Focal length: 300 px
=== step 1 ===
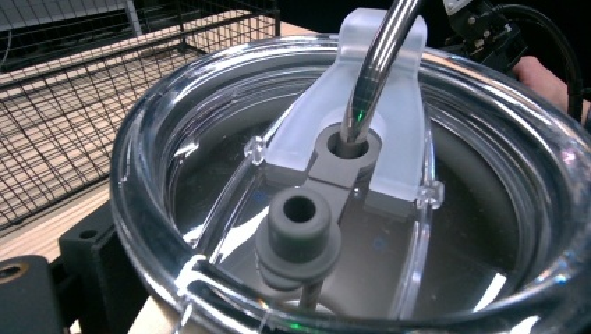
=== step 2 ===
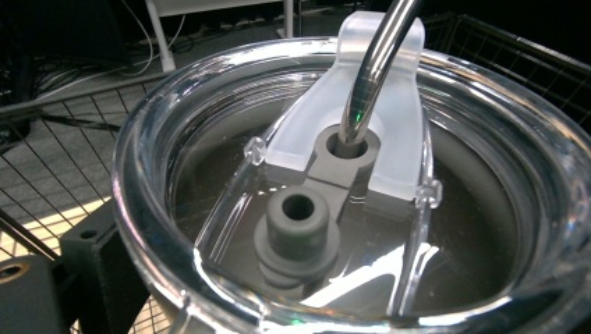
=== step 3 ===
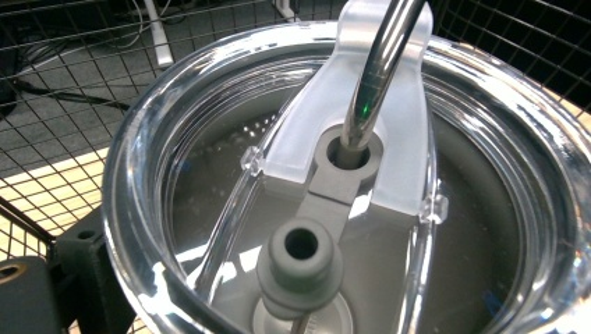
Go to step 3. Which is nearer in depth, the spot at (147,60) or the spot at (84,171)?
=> spot at (84,171)
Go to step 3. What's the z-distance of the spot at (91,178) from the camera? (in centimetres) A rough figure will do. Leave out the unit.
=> 27
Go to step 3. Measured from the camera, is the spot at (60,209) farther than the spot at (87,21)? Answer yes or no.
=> no
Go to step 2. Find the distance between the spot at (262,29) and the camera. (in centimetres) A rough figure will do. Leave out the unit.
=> 207
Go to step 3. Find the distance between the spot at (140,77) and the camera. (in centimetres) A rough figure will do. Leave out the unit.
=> 143
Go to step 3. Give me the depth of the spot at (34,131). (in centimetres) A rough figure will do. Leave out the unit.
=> 116
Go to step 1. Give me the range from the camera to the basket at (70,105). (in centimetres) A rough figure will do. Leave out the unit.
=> 35
